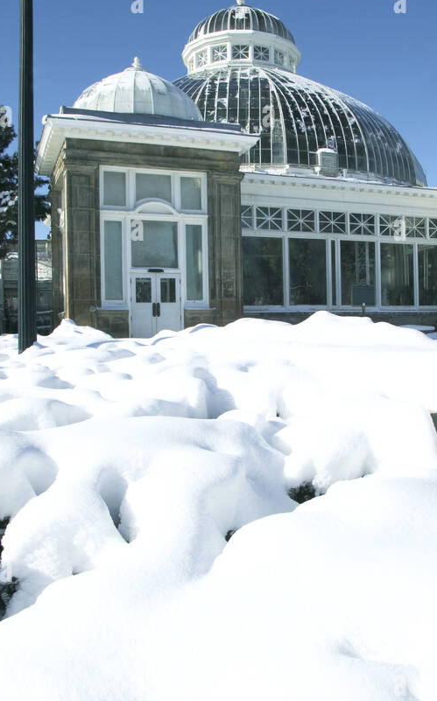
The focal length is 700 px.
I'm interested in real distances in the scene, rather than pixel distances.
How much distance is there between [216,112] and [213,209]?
9457 mm

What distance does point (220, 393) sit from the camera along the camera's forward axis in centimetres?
435

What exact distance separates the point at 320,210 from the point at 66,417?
1813cm

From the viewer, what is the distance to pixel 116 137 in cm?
1648

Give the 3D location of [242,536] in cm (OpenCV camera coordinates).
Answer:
(9, 68, 252)

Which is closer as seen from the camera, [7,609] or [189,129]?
[7,609]

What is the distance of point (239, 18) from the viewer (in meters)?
30.3

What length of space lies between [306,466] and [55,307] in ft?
59.6

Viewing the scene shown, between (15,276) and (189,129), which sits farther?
(15,276)

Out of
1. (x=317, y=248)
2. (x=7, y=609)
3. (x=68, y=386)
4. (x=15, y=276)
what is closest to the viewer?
(x=7, y=609)

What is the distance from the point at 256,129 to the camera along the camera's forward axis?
25002mm

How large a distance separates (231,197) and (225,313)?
112 inches

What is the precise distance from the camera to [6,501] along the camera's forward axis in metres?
2.87

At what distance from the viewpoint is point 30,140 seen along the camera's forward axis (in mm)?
7074

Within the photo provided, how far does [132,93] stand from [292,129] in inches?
301

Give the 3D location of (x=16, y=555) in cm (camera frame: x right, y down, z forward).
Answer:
(-73, 74, 256)

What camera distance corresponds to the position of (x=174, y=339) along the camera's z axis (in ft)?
26.4

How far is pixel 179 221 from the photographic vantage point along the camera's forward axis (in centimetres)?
1739

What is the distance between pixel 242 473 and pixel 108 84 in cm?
1848

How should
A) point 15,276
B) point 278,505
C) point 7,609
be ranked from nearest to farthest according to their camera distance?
1. point 7,609
2. point 278,505
3. point 15,276

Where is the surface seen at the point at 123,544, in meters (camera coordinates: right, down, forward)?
(-0.34, 0.71, 2.55)

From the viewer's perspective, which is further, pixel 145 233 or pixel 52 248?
pixel 52 248

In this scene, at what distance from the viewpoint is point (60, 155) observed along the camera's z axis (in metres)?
17.5
